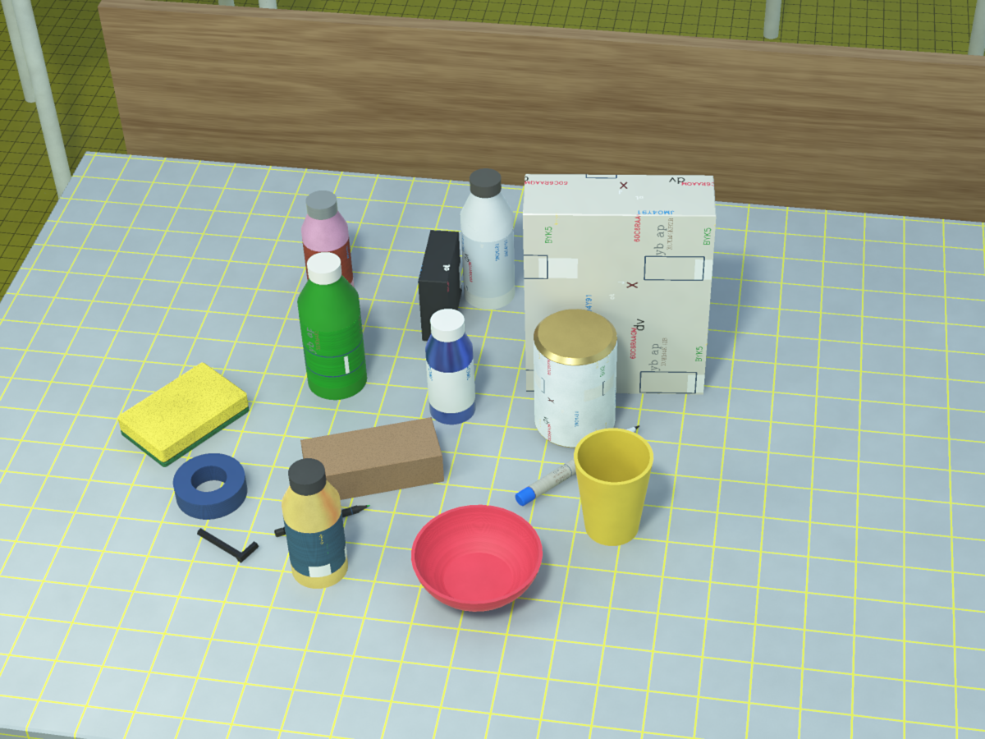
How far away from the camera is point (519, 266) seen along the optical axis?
1817mm

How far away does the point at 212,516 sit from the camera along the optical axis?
156.8cm

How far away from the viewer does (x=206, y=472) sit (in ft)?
5.241

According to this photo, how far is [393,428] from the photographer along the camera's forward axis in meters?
1.599

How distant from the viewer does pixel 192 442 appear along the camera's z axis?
1629 mm

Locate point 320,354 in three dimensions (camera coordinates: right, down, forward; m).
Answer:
(-0.158, -0.014, 1.641)

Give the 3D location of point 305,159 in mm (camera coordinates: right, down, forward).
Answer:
(-221, -248, 2108)

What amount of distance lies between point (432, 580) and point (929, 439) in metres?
0.477

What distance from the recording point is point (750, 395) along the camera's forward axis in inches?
65.66

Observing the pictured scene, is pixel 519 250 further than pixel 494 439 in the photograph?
Yes

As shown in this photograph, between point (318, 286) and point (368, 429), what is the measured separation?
136 mm

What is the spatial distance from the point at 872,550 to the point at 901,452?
124mm

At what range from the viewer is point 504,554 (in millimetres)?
1522

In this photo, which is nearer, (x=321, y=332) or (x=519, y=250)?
(x=321, y=332)

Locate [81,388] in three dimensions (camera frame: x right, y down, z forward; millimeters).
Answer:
(-391, 18, 1700)

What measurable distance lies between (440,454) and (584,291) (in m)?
0.194

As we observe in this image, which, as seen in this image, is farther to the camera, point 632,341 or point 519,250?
point 519,250

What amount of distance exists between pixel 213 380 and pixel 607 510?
41.1 centimetres

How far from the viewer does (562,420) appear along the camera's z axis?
62.88 inches

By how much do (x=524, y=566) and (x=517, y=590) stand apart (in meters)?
0.053

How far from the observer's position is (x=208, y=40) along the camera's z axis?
2016 mm
